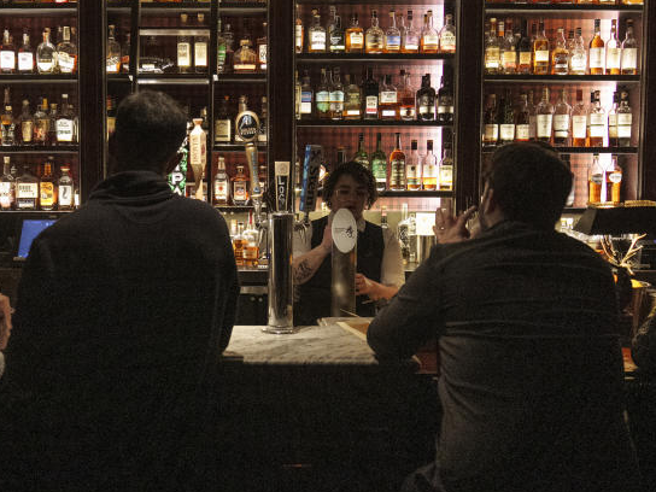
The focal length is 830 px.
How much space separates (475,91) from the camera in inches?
184

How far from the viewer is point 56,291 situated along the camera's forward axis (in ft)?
4.28

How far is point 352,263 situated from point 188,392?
99cm

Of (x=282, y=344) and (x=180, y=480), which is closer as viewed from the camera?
(x=180, y=480)

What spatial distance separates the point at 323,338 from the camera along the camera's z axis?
2.18 meters

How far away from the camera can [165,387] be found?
136 cm

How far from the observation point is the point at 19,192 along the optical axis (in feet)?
15.0

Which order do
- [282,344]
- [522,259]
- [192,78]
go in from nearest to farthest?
[522,259] < [282,344] < [192,78]

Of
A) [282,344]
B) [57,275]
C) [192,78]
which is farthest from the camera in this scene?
[192,78]

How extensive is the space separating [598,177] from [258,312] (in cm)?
230

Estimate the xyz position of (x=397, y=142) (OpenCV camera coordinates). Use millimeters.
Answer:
(407, -612, 4983)

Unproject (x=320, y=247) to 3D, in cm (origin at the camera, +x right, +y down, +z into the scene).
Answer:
(-3, 1, 254)

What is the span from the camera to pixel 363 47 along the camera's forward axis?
15.5ft

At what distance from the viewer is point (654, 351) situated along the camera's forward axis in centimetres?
181

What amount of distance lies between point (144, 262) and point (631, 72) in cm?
413

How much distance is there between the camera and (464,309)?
1.55 m

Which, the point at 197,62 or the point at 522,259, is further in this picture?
the point at 197,62

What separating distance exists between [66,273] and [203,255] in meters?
0.22

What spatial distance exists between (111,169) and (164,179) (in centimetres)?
10

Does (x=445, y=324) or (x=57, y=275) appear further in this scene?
(x=445, y=324)

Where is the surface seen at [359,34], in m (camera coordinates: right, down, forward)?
(0.18, -1.19, 4.69)

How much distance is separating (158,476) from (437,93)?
3781 mm

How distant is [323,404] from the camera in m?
1.96
